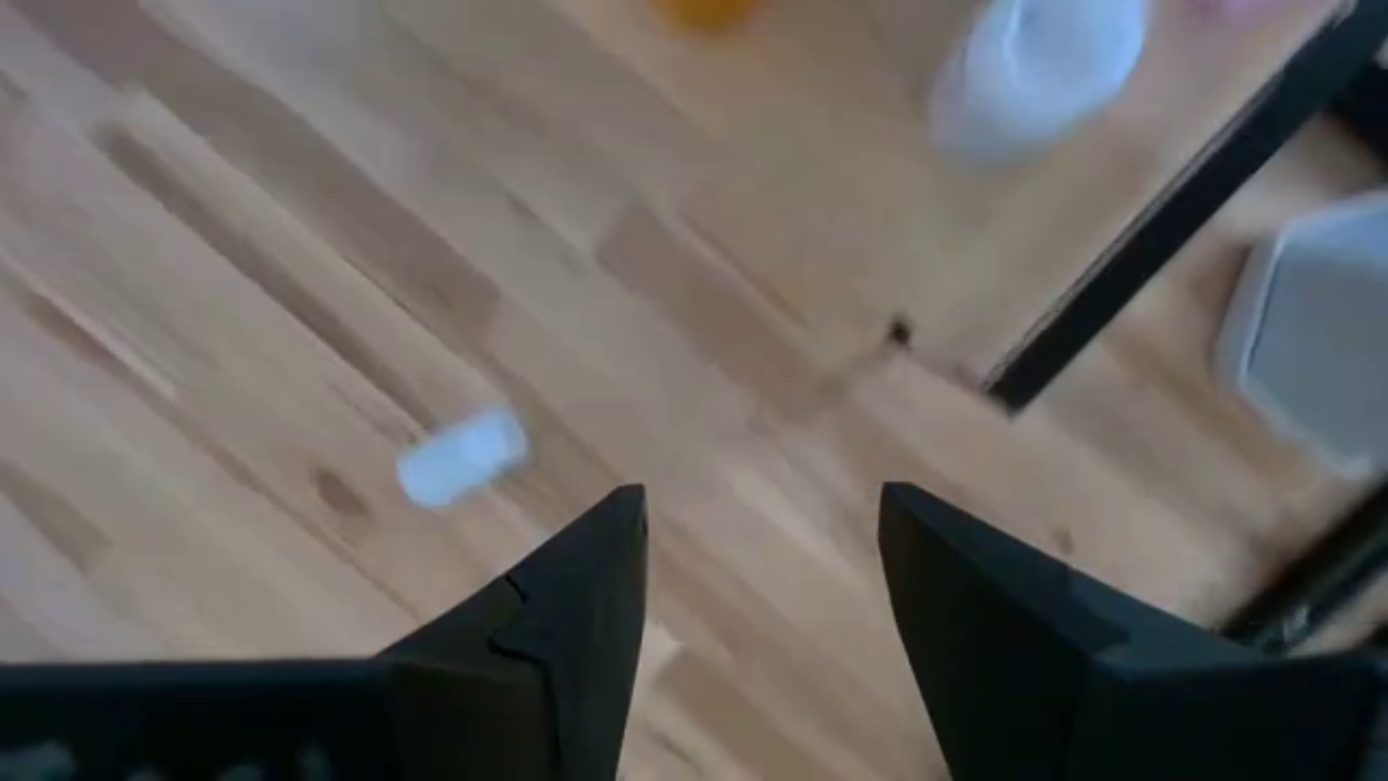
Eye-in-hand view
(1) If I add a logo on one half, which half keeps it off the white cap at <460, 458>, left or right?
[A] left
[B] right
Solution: [B] right
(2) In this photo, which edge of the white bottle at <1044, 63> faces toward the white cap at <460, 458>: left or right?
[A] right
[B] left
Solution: [B] left
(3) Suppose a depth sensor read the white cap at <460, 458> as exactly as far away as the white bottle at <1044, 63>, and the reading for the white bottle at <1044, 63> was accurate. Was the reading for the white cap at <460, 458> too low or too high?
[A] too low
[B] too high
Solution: [A] too low
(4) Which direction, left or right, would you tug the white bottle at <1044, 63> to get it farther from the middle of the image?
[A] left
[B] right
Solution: [B] right
